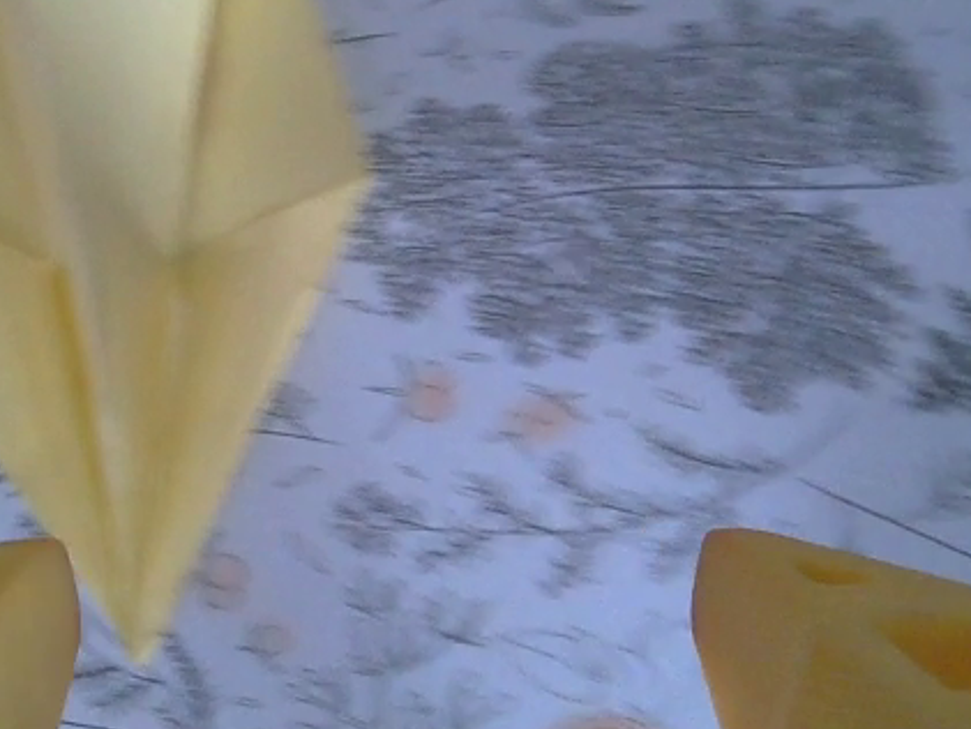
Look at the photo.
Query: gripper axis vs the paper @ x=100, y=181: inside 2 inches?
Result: no
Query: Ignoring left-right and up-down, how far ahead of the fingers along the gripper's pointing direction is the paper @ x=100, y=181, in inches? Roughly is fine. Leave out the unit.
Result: 5
